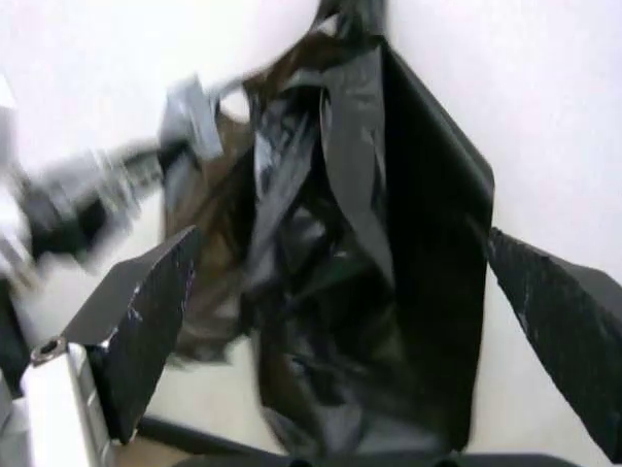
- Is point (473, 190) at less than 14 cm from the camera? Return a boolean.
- False
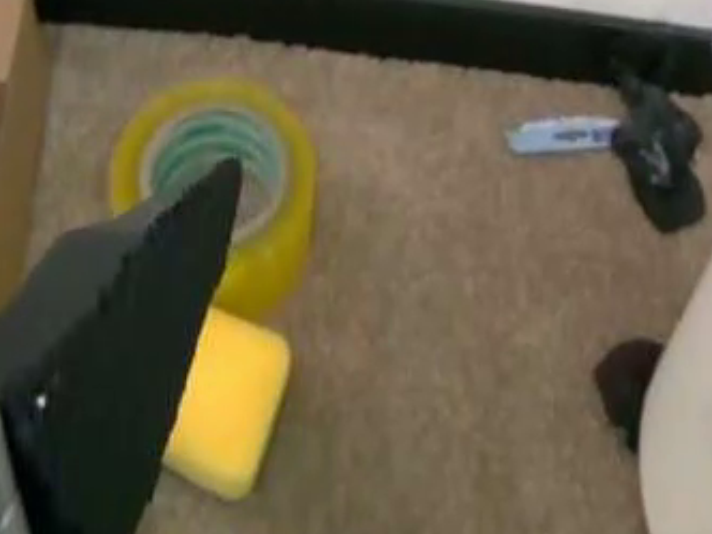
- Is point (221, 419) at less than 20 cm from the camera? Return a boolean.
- False
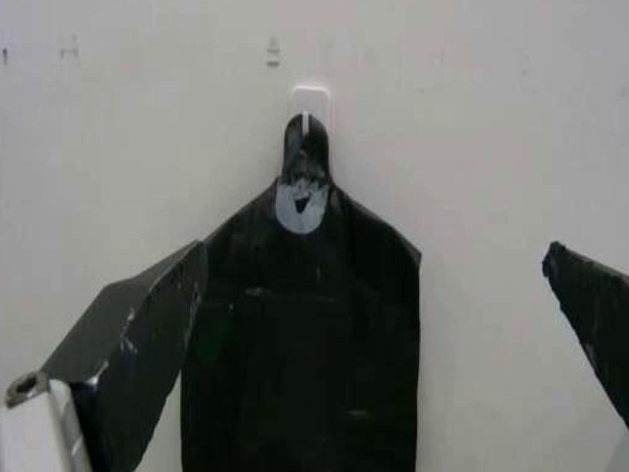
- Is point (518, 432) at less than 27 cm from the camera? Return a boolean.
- False
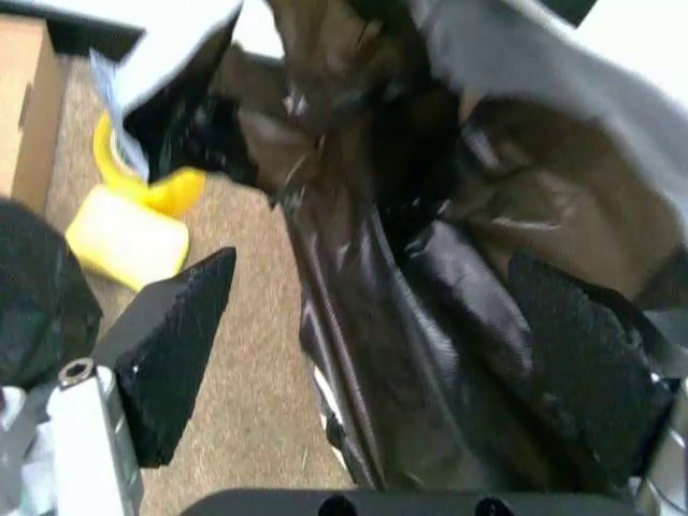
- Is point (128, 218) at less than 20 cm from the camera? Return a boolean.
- False
